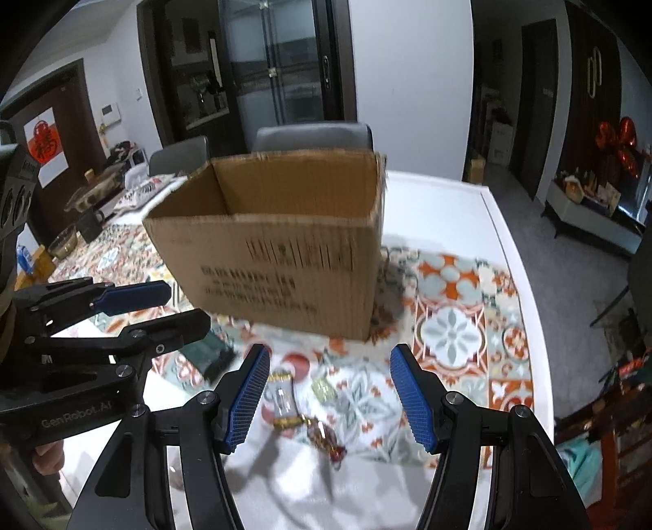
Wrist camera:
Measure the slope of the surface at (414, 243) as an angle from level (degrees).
0
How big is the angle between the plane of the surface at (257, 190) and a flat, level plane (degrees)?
89
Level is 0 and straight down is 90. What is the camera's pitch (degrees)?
43
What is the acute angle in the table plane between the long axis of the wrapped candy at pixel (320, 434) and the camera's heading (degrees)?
37
